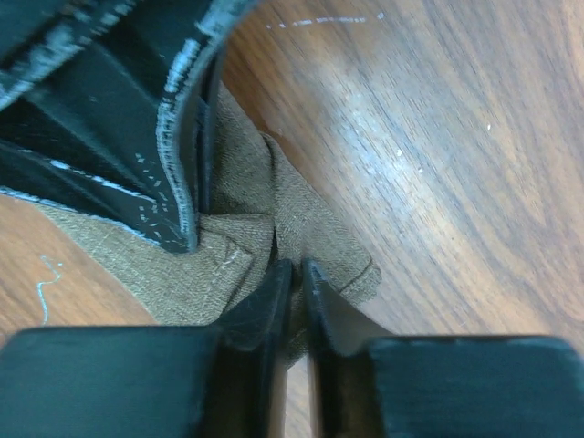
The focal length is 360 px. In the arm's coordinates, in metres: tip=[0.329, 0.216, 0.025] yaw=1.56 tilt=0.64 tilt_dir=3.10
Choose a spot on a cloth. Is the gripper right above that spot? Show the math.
Cloth: pixel (268, 214)
Spot straight below the gripper: (295, 267)
Error right in the image ≈ -0.011 m
Error up in the image ≈ 0.022 m
Image right, in the arm's axes = (cos(yaw), sin(yaw)) = (cos(1.56), sin(1.56)) = (0.011, 1.000)
Image up, in the arm's axes = (-sin(yaw), cos(yaw)) = (-1.000, 0.011)
Move = error right × image right + error up × image up = -0.011 × (0.011, 1.000) + 0.022 × (-1.000, 0.011) = (-0.022, -0.011) m
Goal = tip + move = (0.329, 0.216) + (-0.022, -0.011) = (0.307, 0.205) m
Distance to move = √((-0.022)² + (-0.011)²) = 0.025 m
Lined up (within 0.02 m)? 0.025 ≥ 0.02, so no
